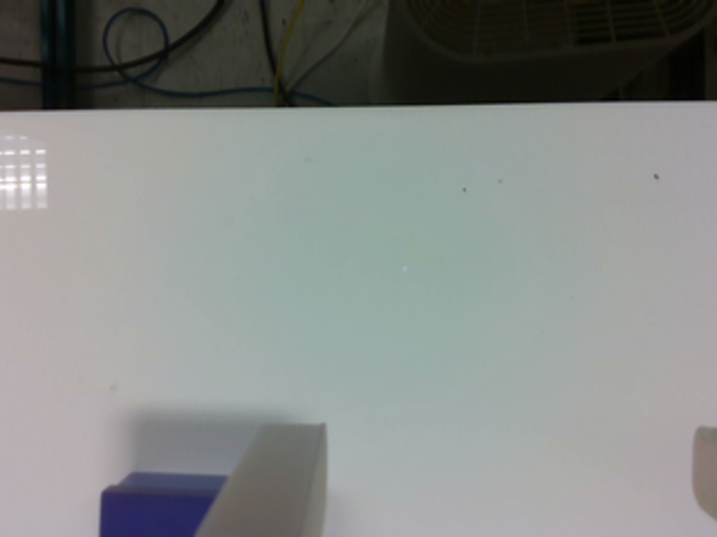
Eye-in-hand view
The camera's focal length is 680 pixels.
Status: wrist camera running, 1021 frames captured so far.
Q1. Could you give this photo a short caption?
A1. Gripper above a white table

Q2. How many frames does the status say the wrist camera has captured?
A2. The wrist camera has captured 1021 frames so far.

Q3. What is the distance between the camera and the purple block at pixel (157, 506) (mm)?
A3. 283

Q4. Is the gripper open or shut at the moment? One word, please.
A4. Open

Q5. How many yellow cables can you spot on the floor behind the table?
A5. Just one

